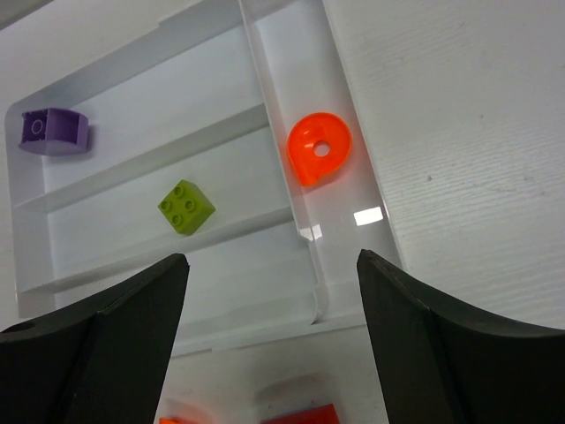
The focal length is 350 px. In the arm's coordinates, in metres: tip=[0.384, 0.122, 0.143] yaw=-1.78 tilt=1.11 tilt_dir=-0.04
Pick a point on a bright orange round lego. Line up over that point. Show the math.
Bright orange round lego: pixel (322, 128)
Spot straight below the gripper: (327, 271)
Offset right in the picture ≈ 0.004 m
Offset up in the picture ≈ 0.101 m
Picture right, in the arm's axes = (cos(yaw), sin(yaw)) = (cos(-1.78), sin(-1.78)) = (-0.208, -0.978)
Picture up, in the arm's axes = (-sin(yaw), cos(yaw)) = (0.978, -0.208)
Move = offset right · picture right + offset up · picture up = 0.004 · (-0.208, -0.978) + 0.101 · (0.978, -0.208) = (0.098, -0.025) m
Goal = tip + move = (0.384, 0.122) + (0.098, -0.025) = (0.482, 0.097) m
Length of the move = √(0.098² + (-0.025)²) = 0.101 m
Lined up before the move (within 0.02 m)? 0.101 ≥ 0.02, so no
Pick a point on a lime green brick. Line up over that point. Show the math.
Lime green brick: pixel (185, 207)
Spot straight below the gripper: (327, 271)
Offset right in the picture ≈ -0.105 m
Offset up in the picture ≈ 0.050 m
Picture right, in the arm's axes = (cos(yaw), sin(yaw)) = (cos(-1.78), sin(-1.78)) = (-0.208, -0.978)
Picture up, in the arm's axes = (-sin(yaw), cos(yaw)) = (0.978, -0.208)
Move = offset right · picture right + offset up · picture up = -0.105 · (-0.208, -0.978) + 0.050 · (0.978, -0.208) = (0.071, 0.092) m
Goal = tip + move = (0.384, 0.122) + (0.071, 0.092) = (0.455, 0.214) m
Length of the move = √(0.071² + 0.092²) = 0.116 m
Lined up before the move (within 0.02 m)? 0.116 ≥ 0.02, so no
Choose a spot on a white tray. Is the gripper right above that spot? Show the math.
White tray: pixel (183, 103)
Spot straight below the gripper: (327, 271)
Offset right in the picture ≈ -0.125 m
Offset up in the picture ≈ 0.150 m
Picture right, in the arm's axes = (cos(yaw), sin(yaw)) = (cos(-1.78), sin(-1.78)) = (-0.208, -0.978)
Picture up, in the arm's axes = (-sin(yaw), cos(yaw)) = (0.978, -0.208)
Move = offset right · picture right + offset up · picture up = -0.125 · (-0.208, -0.978) + 0.150 · (0.978, -0.208) = (0.173, 0.091) m
Goal = tip + move = (0.384, 0.122) + (0.173, 0.091) = (0.557, 0.213) m
Length of the move = √(0.173² + 0.091²) = 0.195 m
Lined up (within 0.02 m)? 0.195 ≥ 0.02, so no
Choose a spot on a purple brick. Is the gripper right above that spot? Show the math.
Purple brick: pixel (54, 132)
Spot straight below the gripper: (327, 271)
Offset right in the picture ≈ -0.231 m
Offset up in the picture ≈ 0.124 m
Picture right, in the arm's axes = (cos(yaw), sin(yaw)) = (cos(-1.78), sin(-1.78)) = (-0.208, -0.978)
Picture up, in the arm's axes = (-sin(yaw), cos(yaw)) = (0.978, -0.208)
Move = offset right · picture right + offset up · picture up = -0.231 · (-0.208, -0.978) + 0.124 · (0.978, -0.208) = (0.169, 0.200) m
Goal = tip + move = (0.384, 0.122) + (0.169, 0.200) = (0.553, 0.322) m
Length of the move = √(0.169² + 0.200²) = 0.262 m
Lined up (within 0.02 m)? 0.262 ≥ 0.02, so no
